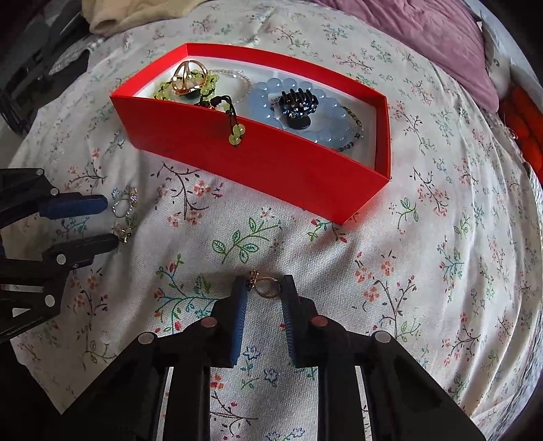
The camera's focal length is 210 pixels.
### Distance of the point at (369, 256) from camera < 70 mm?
No

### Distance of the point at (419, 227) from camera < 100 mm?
No

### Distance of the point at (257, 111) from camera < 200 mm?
Yes

